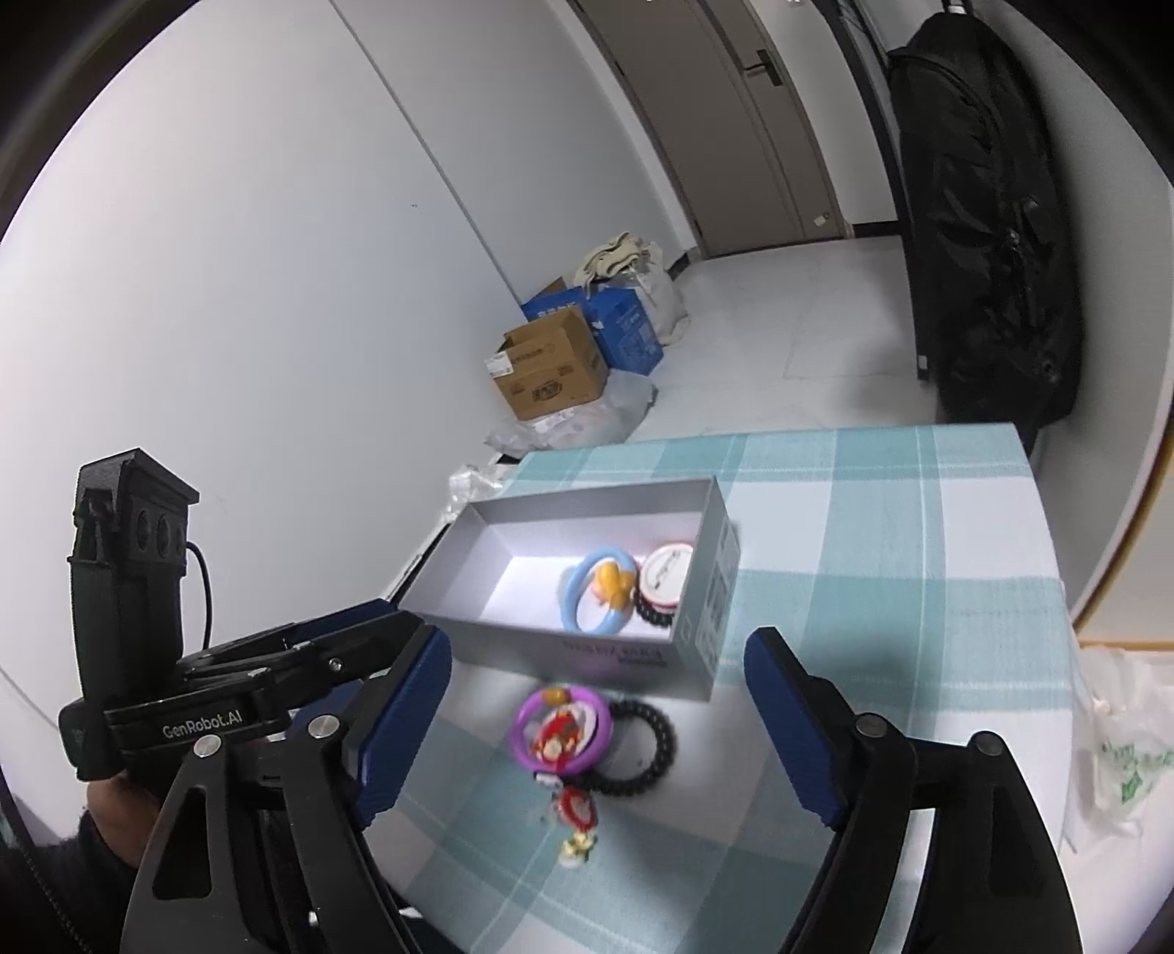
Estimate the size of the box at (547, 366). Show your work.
Actual size ≈ 28.6 cm
Endpoints: (499, 388), (596, 346)
Size in pixels = √((596 − 499)² + (388 − 346)²) = 106 px
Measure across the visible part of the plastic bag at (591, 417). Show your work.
Actual size ≈ 44.9 cm
Endpoints: (510, 455), (655, 388)
Size in pixels = √((655 − 510)² + (455 − 388)²) = 160 px
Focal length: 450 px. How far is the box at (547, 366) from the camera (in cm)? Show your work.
Depth = focal length × actual size / size in pixels = 450 × 28.6 / 106 = 121.4 cm
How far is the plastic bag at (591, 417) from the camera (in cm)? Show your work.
Depth = focal length × actual size / size in pixels = 450 × 44.9 / 160 = 126.3 cm
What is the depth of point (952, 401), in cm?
37.0
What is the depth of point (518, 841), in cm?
17.8
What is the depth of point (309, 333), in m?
0.816
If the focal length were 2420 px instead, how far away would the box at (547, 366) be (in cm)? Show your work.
Depth = focal length × actual size / size in pixels = 2420 × 28.6 / 106 = 652.9 cm
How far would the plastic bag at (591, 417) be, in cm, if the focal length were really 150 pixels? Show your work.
Depth = focal length × actual size / size in pixels = 150 × 44.9 / 160 = 42.1 cm
